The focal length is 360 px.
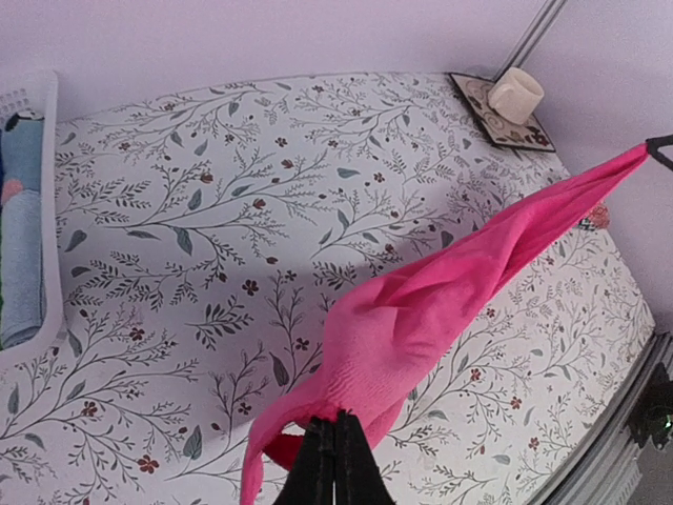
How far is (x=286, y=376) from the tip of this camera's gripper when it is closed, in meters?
0.253

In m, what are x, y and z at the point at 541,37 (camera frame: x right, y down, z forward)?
(0.487, -0.492, 0.644)

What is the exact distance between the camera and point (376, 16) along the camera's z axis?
0.498 meters

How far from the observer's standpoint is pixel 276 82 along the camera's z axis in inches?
20.85

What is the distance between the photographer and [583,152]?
65.3 centimetres

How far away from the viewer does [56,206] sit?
33.8 cm

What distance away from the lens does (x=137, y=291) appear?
328 mm

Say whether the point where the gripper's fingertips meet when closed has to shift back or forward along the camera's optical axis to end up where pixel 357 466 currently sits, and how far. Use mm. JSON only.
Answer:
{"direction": "back", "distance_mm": 27}

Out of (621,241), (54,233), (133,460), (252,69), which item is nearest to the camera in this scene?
(54,233)

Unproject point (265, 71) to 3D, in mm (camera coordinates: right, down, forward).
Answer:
(-106, -277, 511)

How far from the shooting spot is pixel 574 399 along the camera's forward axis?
402mm

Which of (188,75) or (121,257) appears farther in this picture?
(188,75)

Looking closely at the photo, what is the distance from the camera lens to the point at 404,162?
1.693 feet

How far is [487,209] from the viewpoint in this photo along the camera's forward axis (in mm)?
521

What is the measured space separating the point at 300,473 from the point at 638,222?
83.3cm

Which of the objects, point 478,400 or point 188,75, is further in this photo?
point 188,75

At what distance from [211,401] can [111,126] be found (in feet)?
1.243

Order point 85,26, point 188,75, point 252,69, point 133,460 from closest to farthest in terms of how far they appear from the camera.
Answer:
point 133,460 < point 85,26 < point 188,75 < point 252,69

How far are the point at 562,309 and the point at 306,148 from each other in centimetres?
45.2

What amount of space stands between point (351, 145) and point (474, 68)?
458 mm

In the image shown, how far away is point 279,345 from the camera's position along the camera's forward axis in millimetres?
345

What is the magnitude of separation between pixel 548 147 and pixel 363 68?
0.424 m

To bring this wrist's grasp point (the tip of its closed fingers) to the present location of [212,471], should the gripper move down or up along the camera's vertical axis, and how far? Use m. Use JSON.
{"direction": "down", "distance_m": 0.152}

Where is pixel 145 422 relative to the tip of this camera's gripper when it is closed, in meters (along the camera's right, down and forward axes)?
(-0.173, 0.110, 0.180)

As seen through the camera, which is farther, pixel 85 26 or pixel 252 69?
pixel 252 69

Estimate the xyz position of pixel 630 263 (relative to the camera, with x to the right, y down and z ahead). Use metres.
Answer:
(0.639, 0.035, 0.588)

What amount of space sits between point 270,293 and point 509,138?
55.1 cm
